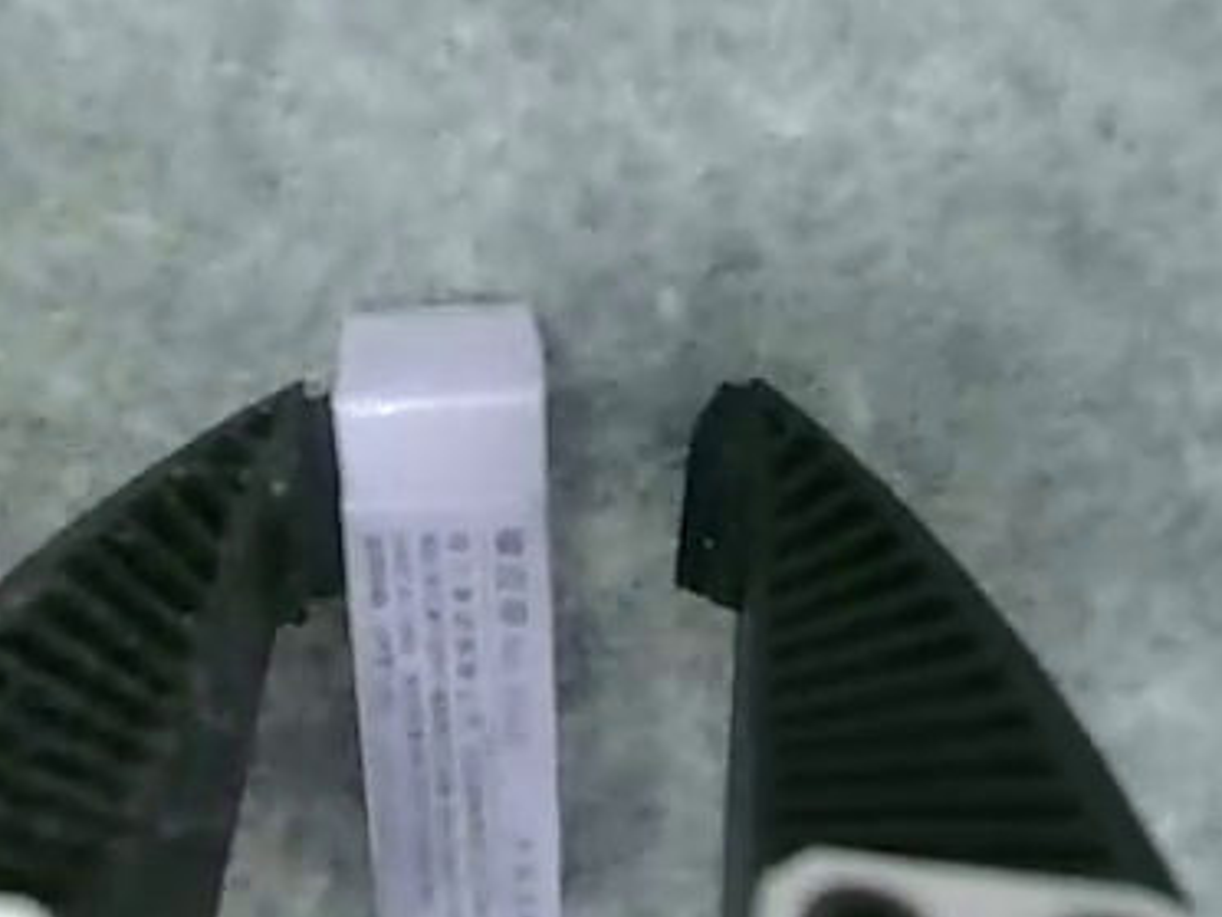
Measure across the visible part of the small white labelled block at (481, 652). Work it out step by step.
Physical span ≈ 1.6 cm
Edge pixels: (352, 658), (552, 650)
Apparent span = √((552 − 352)² + (658 − 650)²) = 200 px
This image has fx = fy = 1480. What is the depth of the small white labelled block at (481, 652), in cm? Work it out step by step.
Depth = focal length × physical span / apparent span = 1480 × 1.6 / 200 = 11.8 cm
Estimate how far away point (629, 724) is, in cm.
13.3
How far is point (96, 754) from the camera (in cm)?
9.3
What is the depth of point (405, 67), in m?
0.110
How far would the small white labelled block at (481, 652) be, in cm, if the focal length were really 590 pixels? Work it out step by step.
Depth = focal length × physical span / apparent span = 590 × 1.6 / 200 = 4.7 cm
